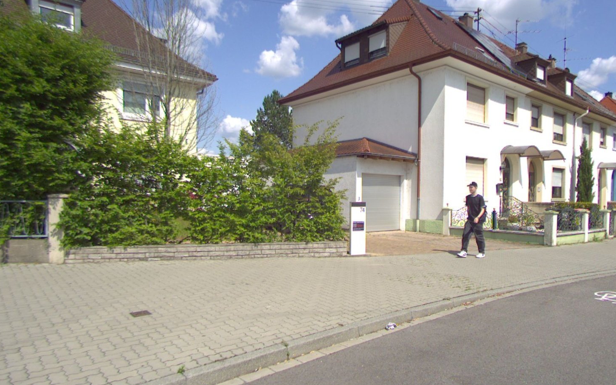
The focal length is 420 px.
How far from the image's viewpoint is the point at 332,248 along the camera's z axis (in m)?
9.14

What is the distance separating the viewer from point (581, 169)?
2233 centimetres

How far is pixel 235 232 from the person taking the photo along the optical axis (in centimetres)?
887

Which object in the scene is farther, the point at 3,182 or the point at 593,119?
the point at 593,119

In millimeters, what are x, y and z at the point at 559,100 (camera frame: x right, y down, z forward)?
(12806, -4480, 20975)

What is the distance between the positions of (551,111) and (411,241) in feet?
43.8

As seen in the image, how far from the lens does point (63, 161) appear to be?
319 inches

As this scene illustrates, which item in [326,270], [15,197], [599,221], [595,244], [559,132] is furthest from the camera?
[559,132]

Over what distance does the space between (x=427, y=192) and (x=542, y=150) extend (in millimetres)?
6437

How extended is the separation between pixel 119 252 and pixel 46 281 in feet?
5.59

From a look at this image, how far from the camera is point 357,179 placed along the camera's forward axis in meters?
14.9

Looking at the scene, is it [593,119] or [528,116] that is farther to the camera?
[593,119]

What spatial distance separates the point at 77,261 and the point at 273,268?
372 centimetres

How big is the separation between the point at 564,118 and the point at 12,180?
24.3 meters

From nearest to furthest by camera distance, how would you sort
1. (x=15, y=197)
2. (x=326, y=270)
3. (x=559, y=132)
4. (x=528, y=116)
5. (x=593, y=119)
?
(x=326, y=270)
(x=15, y=197)
(x=528, y=116)
(x=559, y=132)
(x=593, y=119)

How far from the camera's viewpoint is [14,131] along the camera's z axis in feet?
25.1

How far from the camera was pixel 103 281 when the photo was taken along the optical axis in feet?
21.1

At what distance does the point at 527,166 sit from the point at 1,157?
19.5 m

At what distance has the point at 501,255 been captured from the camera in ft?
32.7

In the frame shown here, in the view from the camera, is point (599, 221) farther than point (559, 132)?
No

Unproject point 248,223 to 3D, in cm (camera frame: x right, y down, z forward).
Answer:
(-124, 64, 890)

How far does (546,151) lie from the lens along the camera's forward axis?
62.5 feet

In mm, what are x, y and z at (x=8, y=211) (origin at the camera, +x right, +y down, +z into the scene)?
(-5635, 355, 8141)
